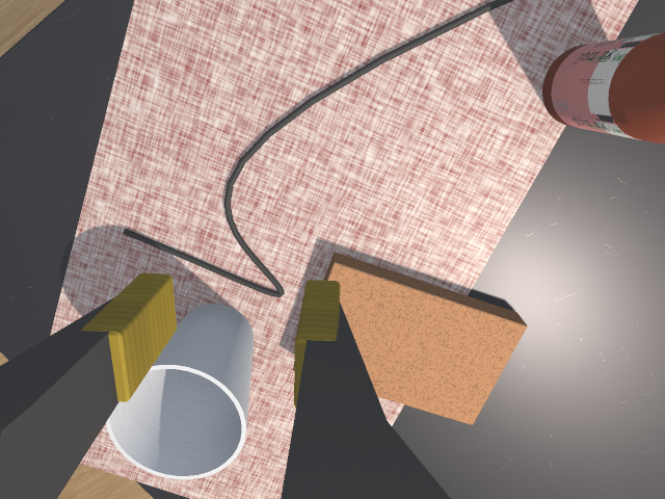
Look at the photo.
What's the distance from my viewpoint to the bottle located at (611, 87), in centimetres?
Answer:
24.8 cm
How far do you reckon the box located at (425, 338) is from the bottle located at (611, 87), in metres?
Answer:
0.212 m
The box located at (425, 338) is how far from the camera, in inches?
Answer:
14.6 in
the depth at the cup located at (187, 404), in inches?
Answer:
14.4 in
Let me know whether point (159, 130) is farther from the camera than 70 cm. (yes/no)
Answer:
no
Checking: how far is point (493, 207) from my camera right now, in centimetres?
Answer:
36.1 cm
